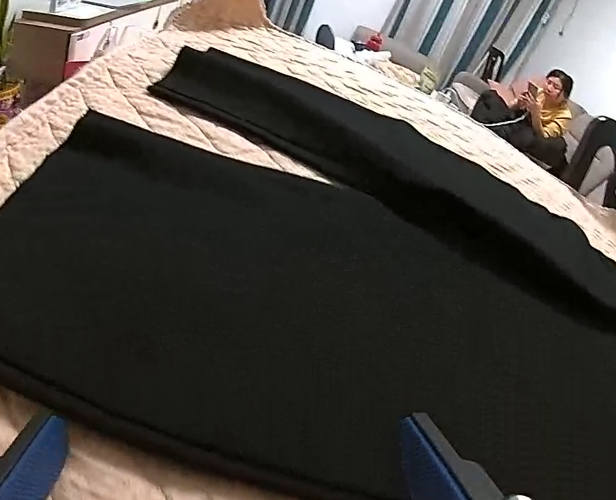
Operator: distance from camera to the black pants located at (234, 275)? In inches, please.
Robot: 6.4
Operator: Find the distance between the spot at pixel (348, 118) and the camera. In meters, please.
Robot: 0.295
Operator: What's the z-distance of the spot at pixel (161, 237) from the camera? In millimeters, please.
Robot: 162
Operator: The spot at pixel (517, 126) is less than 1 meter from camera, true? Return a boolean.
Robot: False
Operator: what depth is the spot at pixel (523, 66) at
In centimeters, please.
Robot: 370.4
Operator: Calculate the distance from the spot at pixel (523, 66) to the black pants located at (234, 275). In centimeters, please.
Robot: 467.4
